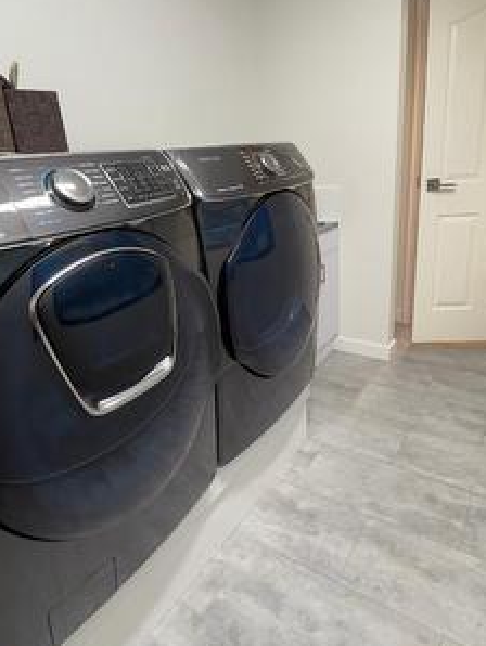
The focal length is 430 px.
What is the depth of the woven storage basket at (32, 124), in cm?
110.8
